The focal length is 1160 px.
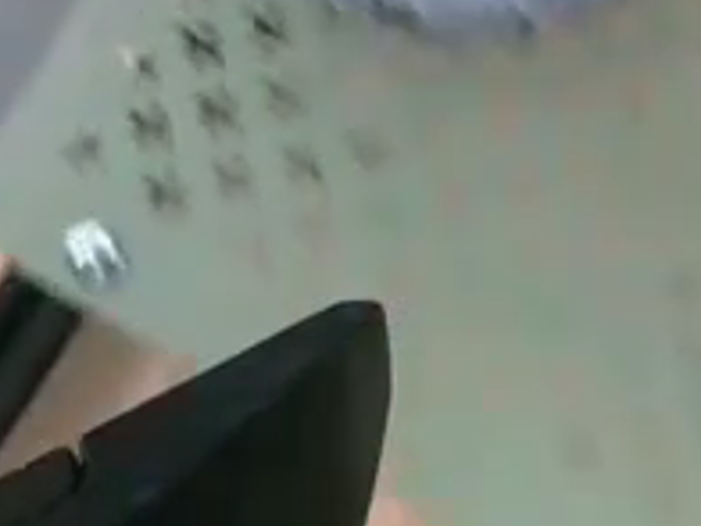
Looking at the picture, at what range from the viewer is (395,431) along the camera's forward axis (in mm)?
205

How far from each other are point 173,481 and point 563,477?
133mm

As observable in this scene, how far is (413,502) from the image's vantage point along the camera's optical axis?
0.677 ft

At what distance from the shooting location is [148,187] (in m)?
0.210

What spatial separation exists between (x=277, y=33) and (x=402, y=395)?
6.4 centimetres

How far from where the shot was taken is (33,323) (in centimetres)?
35.5

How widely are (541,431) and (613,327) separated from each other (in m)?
0.021

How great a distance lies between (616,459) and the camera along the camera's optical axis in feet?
0.647

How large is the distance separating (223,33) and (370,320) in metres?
0.108

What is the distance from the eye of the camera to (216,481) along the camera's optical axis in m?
0.080

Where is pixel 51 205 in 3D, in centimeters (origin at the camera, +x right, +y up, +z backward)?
(-4.8, 1.0, -21.4)

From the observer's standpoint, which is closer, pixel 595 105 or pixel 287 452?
pixel 287 452

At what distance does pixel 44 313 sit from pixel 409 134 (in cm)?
18.4

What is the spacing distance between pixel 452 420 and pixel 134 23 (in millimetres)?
85

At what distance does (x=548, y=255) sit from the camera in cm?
19.6

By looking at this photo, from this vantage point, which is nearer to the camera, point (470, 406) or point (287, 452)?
point (287, 452)

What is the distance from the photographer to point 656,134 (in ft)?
0.620

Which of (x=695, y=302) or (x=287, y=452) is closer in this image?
(x=287, y=452)

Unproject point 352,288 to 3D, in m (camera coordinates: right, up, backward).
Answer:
(0.001, -0.004, -0.204)

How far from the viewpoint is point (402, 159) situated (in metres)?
0.199

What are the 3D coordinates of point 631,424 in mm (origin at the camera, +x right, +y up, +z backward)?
(47, -28, -196)
